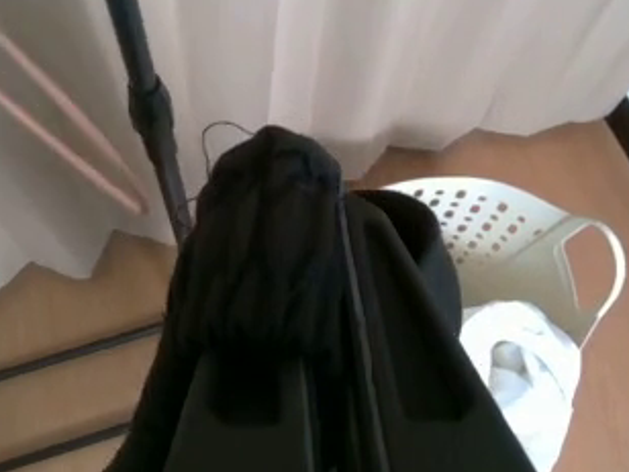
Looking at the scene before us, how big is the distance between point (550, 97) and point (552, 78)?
0.260ft

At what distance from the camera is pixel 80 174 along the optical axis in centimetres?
106.0

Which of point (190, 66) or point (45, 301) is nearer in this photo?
point (190, 66)

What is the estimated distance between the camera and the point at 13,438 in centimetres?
116.0

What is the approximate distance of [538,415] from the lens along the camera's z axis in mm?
938

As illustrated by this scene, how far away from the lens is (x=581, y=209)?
1457 mm

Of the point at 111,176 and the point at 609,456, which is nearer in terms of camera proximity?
the point at 111,176

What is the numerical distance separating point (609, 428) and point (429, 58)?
76.0 centimetres

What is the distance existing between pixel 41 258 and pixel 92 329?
168 mm

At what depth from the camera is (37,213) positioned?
1015 mm

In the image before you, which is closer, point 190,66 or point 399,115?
point 190,66

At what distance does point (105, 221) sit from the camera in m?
1.23

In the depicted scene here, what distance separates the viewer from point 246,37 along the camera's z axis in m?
0.87

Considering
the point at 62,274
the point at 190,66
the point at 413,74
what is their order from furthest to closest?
the point at 62,274 > the point at 413,74 > the point at 190,66

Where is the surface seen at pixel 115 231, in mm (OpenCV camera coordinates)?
(-410, -9, 1345)

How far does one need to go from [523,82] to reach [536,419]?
2.086 ft

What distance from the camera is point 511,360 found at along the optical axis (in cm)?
98.2

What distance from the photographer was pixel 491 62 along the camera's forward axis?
1.16m

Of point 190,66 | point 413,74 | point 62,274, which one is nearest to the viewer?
point 190,66

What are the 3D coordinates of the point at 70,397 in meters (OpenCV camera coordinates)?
(-0.452, 0.299, 1.201)

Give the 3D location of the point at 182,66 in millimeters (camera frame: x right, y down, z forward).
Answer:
(-188, -241, 938)

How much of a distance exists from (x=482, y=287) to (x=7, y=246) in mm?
864

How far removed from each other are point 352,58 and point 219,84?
20.2cm
